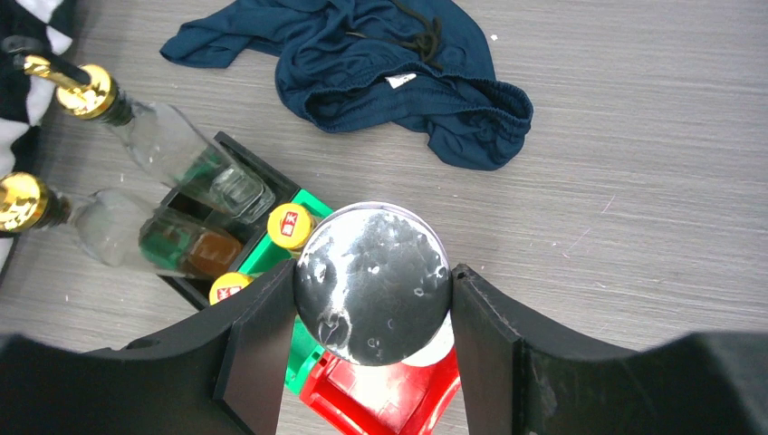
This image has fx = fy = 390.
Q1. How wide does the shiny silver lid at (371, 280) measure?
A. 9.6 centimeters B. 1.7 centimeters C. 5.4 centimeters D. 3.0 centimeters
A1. C. 5.4 centimeters

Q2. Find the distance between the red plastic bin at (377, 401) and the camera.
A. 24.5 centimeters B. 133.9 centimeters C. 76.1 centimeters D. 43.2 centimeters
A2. D. 43.2 centimeters

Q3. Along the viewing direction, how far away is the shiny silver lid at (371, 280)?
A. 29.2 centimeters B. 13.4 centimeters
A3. B. 13.4 centimeters

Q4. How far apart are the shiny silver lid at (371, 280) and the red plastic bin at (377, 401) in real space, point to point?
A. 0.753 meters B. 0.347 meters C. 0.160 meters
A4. B. 0.347 meters

